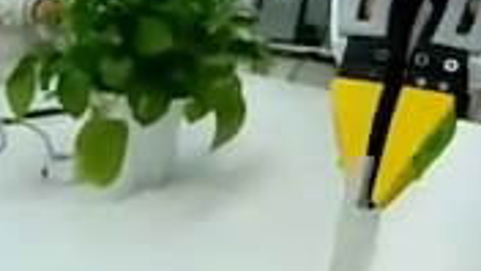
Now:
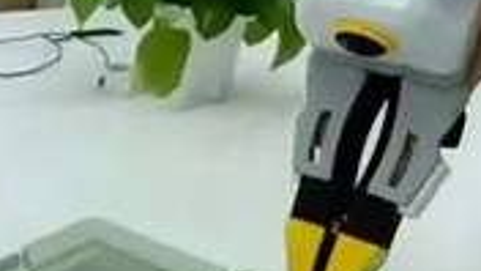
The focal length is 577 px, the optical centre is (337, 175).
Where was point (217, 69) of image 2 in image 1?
[159, 151]
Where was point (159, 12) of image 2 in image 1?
[95, 101]
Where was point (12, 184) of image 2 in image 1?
out of view
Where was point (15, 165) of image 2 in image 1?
out of view
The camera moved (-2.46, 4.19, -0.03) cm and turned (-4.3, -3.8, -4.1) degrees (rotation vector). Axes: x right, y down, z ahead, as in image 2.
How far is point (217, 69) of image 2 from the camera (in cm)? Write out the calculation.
In image 1: (159, 151)
Lens distortion: too large to triangulate
Estimated depth ~ 74.1 cm
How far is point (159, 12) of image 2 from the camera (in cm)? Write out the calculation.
In image 1: (95, 101)
Lens distortion: too large to triangulate
Estimated depth ~ 66.0 cm
